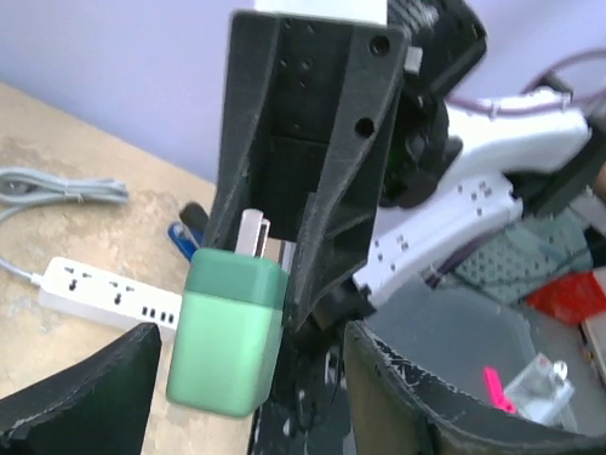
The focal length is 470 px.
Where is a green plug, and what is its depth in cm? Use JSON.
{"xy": [229, 328], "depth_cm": 13.1}
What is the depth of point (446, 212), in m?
0.514
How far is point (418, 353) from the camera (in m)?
0.767
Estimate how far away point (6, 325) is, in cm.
48.1
